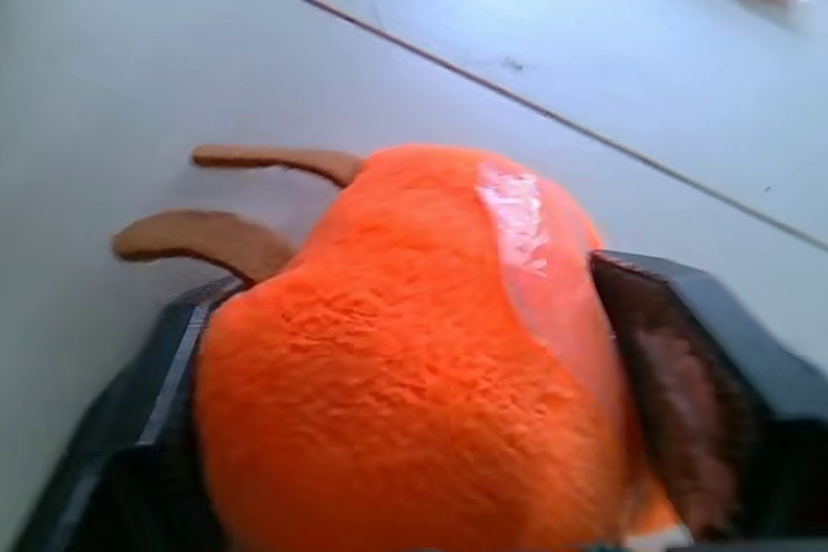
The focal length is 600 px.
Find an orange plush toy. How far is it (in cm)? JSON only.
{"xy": [411, 388], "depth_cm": 6.6}
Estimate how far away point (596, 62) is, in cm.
20.0
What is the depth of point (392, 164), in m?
0.100
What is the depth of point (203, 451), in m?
0.069
